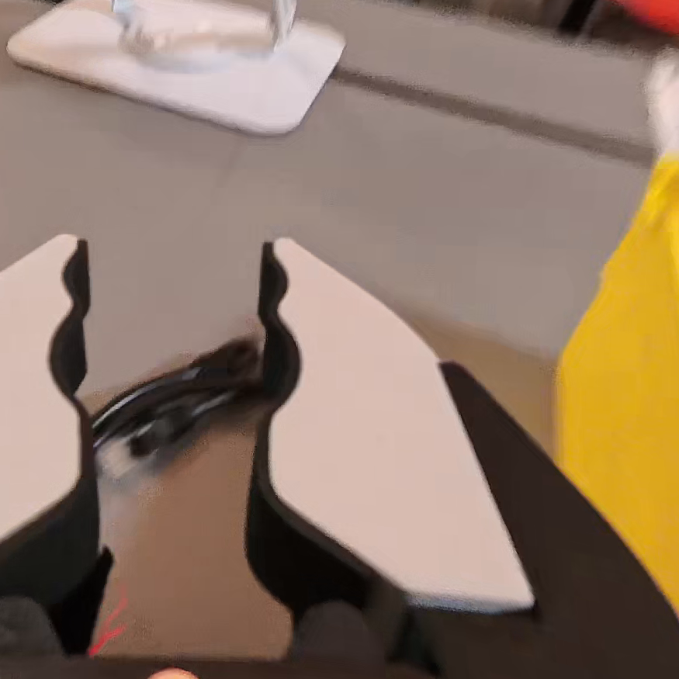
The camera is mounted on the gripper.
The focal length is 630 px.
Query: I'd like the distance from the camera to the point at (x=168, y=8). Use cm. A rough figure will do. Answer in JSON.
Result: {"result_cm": 47}
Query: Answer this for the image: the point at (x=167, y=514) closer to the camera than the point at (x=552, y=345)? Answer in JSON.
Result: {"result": true}
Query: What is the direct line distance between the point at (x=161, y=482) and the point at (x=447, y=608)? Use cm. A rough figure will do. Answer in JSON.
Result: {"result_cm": 18}
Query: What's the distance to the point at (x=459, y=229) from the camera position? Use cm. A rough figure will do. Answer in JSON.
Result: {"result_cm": 37}
